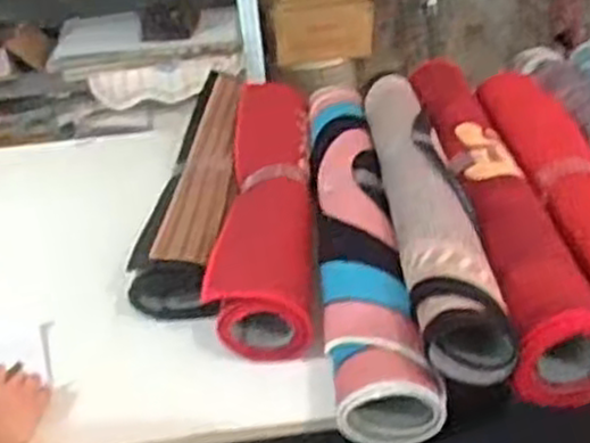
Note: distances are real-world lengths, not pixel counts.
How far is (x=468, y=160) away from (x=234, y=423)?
632 mm

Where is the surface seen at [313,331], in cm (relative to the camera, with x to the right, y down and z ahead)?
(2.6, 15.4, 115.7)

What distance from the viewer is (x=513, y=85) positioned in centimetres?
187.1

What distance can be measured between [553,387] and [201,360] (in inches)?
19.97

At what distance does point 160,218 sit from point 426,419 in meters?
0.63

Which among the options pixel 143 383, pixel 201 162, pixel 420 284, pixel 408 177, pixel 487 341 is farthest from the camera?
pixel 201 162

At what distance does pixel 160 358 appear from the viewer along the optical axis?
4.031 ft

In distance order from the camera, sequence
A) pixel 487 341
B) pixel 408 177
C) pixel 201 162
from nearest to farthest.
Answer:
pixel 487 341 → pixel 408 177 → pixel 201 162

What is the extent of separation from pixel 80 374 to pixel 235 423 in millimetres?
243

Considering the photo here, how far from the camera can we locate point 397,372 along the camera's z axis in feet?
3.22

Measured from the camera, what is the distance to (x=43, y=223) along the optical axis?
5.473 feet

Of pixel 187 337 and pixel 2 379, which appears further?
pixel 187 337

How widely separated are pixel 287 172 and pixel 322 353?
538 millimetres

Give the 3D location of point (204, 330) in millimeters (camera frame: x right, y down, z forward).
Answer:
(-141, 170, 1297)

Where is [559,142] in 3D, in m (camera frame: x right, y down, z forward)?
(0.522, -0.155, 1.605)

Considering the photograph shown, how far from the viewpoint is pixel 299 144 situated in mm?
1727

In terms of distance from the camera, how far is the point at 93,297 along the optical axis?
1.36m

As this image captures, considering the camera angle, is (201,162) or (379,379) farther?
(201,162)

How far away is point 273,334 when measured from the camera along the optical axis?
3.705 feet

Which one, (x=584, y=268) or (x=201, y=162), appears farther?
(x=201, y=162)

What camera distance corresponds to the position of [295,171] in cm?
157.5

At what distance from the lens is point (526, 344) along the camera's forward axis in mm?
1028

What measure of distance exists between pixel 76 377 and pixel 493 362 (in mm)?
583
